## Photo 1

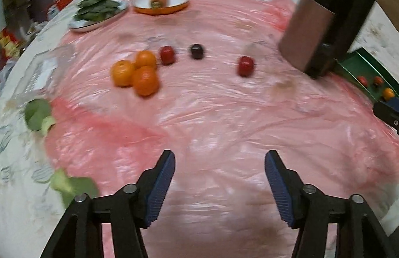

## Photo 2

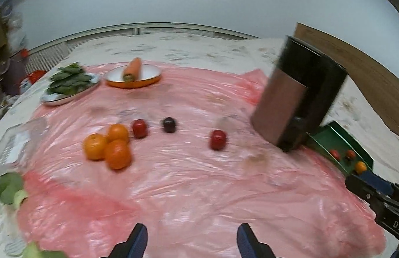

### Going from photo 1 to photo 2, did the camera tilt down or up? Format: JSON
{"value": "up"}

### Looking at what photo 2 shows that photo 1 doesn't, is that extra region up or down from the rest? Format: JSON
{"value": "up"}

